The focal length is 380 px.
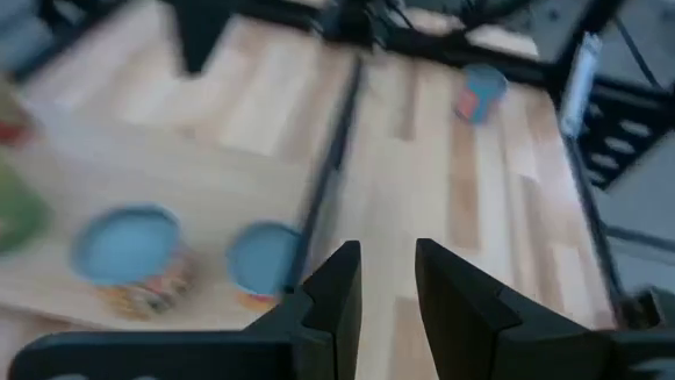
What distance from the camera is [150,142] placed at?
388mm

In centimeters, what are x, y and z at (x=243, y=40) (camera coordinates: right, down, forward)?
(-15.0, -24.0, 60.8)

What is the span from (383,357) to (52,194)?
0.322 m

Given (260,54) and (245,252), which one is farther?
(260,54)

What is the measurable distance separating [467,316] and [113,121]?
1.408ft

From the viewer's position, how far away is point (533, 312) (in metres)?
0.062

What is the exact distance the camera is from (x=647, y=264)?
1.361 meters

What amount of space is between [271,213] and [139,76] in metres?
0.317

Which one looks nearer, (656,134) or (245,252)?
(245,252)

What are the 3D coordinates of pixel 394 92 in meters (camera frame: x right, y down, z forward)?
(0.088, -0.150, 0.576)

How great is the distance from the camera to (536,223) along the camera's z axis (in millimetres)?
446

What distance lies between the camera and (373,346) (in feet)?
1.085

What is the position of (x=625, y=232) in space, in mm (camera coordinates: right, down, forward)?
(1164, 174, 1456)

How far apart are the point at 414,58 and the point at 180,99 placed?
384mm

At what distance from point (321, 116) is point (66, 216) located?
307 millimetres

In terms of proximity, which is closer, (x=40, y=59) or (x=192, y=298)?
(x=192, y=298)

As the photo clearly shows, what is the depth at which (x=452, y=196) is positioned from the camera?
45.5 centimetres

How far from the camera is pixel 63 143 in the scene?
0.372 meters

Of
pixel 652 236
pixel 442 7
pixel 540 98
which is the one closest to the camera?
pixel 540 98

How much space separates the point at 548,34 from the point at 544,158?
1.974 metres

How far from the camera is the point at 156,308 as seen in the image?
10.66 inches

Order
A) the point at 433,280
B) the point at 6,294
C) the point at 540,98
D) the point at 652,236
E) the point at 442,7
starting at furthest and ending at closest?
the point at 652,236, the point at 442,7, the point at 540,98, the point at 6,294, the point at 433,280

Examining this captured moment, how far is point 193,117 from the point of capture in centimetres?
48.2
